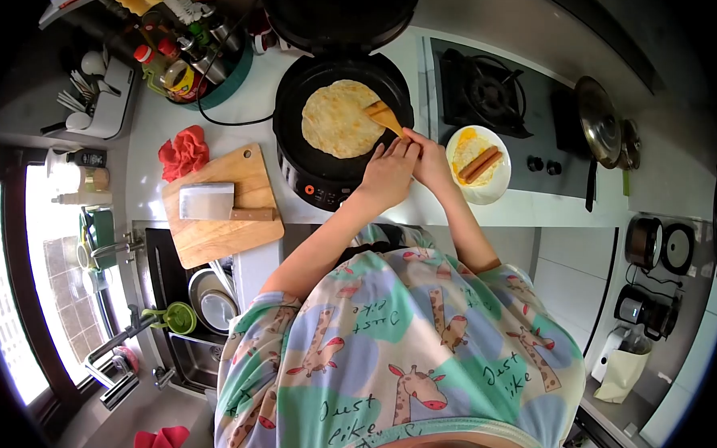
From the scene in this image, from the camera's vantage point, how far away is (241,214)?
555 mm

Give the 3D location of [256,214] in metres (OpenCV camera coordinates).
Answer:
(-0.243, -0.023, 0.556)

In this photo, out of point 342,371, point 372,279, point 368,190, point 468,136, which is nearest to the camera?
point 342,371

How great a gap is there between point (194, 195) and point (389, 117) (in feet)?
1.74

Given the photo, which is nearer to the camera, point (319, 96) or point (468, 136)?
point (319, 96)

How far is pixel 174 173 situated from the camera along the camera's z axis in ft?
1.78

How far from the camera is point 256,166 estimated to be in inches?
22.02

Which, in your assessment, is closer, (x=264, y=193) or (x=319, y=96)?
(x=319, y=96)

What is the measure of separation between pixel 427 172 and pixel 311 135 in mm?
273

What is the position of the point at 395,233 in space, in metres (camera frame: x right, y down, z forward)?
(0.072, 0.019, 0.474)

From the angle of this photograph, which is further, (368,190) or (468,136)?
(468,136)

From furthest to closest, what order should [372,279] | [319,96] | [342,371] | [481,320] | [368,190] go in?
[319,96]
[368,190]
[372,279]
[481,320]
[342,371]

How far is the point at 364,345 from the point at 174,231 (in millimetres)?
643

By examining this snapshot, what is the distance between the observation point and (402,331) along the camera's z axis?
0.23 metres

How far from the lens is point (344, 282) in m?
0.32

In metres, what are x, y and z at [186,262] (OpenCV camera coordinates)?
(-0.495, 0.113, 0.582)

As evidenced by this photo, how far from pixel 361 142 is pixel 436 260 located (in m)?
0.32

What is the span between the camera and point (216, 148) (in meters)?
0.57

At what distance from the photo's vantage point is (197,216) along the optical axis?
22.24 inches

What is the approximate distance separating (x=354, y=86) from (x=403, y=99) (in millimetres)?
120

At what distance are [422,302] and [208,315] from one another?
78.7cm

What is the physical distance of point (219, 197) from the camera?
54.9cm

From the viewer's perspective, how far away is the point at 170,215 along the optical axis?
21.93 inches
